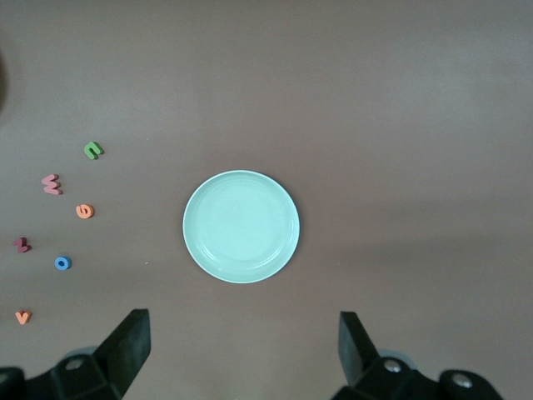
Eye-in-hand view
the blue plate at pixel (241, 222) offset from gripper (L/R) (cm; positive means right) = -3.2
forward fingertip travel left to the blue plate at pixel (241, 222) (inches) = 15.8
